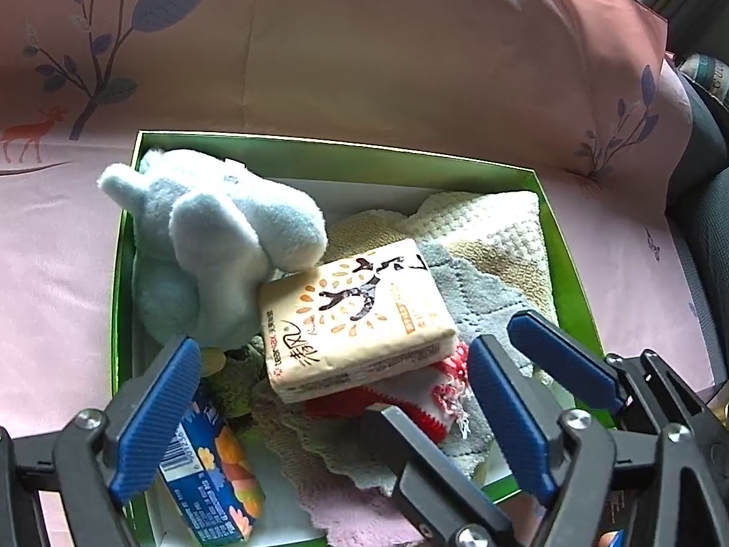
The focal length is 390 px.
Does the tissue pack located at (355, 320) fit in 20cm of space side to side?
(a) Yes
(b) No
(a) Yes
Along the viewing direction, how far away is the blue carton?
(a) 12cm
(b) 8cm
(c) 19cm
(a) 12cm
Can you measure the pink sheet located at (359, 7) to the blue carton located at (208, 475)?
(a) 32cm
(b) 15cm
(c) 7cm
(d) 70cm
(a) 32cm
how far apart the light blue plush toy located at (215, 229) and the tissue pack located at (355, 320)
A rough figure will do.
6cm
